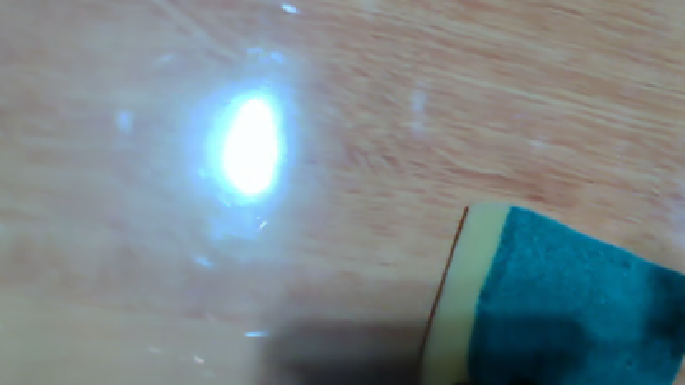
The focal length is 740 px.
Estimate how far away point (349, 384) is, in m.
0.238
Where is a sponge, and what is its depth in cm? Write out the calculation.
Pixel: (568, 318)
Edges: (436, 300), (674, 379)
Apparent size = sqrt((674 - 436)^2 + (379 - 300)^2) = 251 px
Actual size: about 7.6 cm
Distance from the camera = focal length * actual size / apparent size = 740 * 7.6 / 251 = 22.4 cm
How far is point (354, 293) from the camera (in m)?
0.238
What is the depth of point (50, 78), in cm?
22.6
